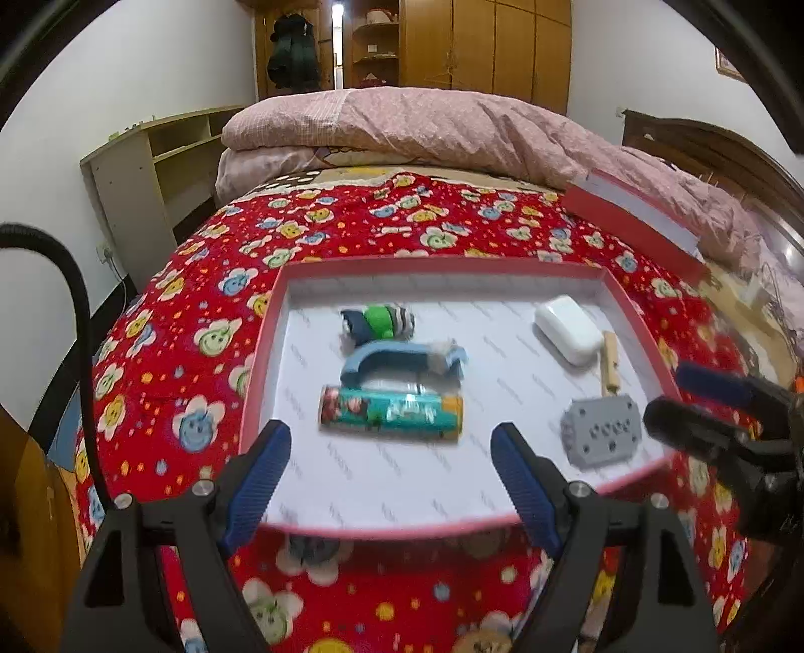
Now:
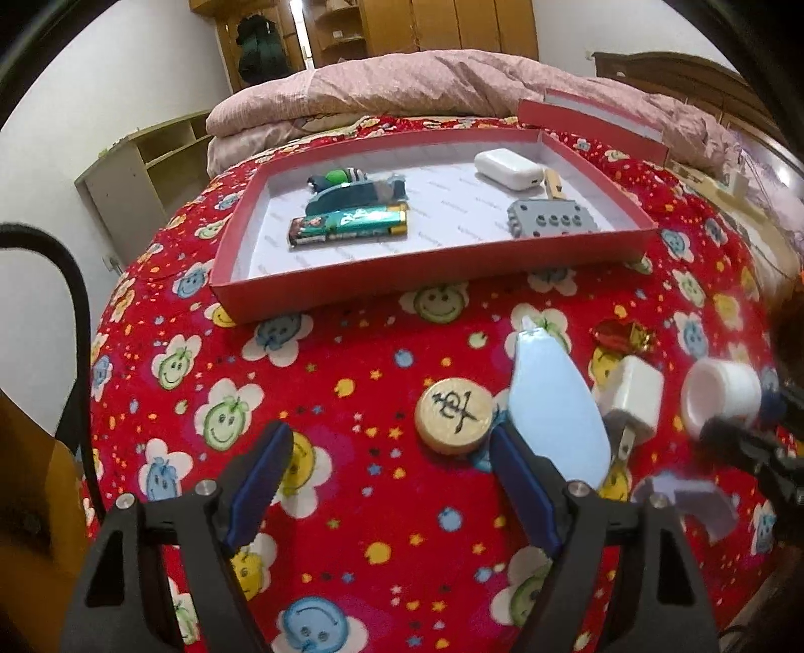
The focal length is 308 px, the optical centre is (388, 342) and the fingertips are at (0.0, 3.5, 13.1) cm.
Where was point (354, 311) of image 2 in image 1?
[398, 545]
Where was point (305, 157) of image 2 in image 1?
[337, 266]
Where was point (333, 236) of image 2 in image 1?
[376, 430]
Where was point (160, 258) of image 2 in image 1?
[153, 359]
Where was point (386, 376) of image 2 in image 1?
[426, 606]
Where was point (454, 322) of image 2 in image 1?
[492, 557]
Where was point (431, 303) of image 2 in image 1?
[473, 538]
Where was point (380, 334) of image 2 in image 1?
[421, 566]
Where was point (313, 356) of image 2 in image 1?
[354, 579]
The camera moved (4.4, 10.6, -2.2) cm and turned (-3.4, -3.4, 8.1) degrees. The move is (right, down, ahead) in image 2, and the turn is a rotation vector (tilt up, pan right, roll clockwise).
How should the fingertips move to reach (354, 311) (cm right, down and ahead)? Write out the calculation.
In image 1: (398, 545)
Lens distortion: too large to triangulate
Depth ≈ 16.0 cm
Right of the camera = (x − centre x) × depth / focal length = (354 − 388) × 16.0 / 308 = -1.8 cm
Down from the camera = (y − centre y) × depth / focal length = (311 − 342) × 16.0 / 308 = -1.6 cm
Offset = (right, down, depth) − fingertips = (-1.8, -1.6, 16.0) − (0.0, 3.5, 13.1) = (-1.8, -5.1, 2.9) cm
If I closed now, would that point be between the fingertips? no
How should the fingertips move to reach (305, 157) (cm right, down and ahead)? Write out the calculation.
In image 1: (337, 266)
Lens distortion: too large to triangulate
Depth ≈ 23.7 cm
Right of the camera ≈ -7.6 cm
Down from the camera ≈ -16.9 cm
Offset = (right, down, depth) − fingertips = (-7.6, -16.9, 23.7) − (0.0, 3.5, 13.1) = (-7.6, -20.4, 10.6) cm
If I closed now, would that point be between the fingertips? no
